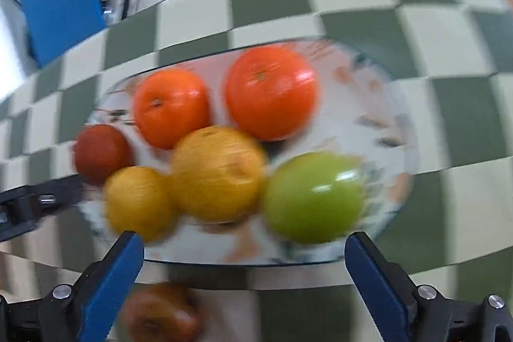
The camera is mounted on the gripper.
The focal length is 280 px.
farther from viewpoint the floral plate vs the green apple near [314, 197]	floral plate
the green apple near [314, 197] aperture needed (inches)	2.4
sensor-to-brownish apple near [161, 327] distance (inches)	6.1
